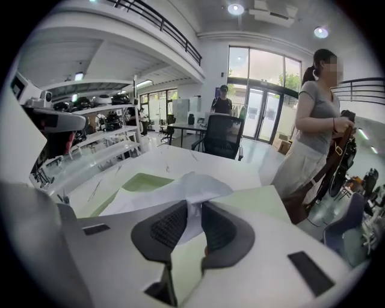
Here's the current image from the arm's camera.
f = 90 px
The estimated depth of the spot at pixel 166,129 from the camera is 440 centimetres.
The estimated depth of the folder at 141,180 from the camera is 33 centimetres.
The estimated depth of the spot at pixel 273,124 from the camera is 381 centimetres.
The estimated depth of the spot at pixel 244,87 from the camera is 366 centimetres.
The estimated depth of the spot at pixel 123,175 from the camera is 40 centimetres.
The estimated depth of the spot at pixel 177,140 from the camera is 430 centimetres.
